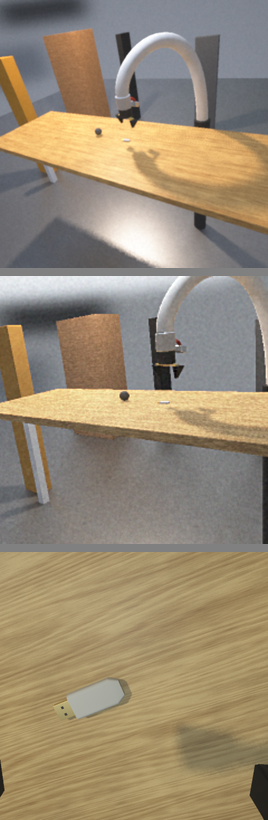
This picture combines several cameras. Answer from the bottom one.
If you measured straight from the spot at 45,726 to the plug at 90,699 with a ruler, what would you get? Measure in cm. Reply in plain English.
distance from the spot at 45,726 to the plug at 90,699 is roughly 4.3 cm

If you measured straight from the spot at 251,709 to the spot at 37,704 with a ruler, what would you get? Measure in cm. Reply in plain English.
distance from the spot at 251,709 to the spot at 37,704 is roughly 15.0 cm

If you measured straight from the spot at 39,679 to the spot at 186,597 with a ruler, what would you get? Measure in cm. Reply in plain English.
distance from the spot at 39,679 to the spot at 186,597 is roughly 11.1 cm

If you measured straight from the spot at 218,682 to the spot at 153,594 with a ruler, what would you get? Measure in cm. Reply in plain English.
distance from the spot at 218,682 to the spot at 153,594 is roughly 7.2 cm

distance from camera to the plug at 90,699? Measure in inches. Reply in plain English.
In camera coordinates, the plug at 90,699 has a depth of 7.4 in.

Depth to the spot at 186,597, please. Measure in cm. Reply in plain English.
Looking through the camera, the spot at 186,597 is about 17.6 cm away.

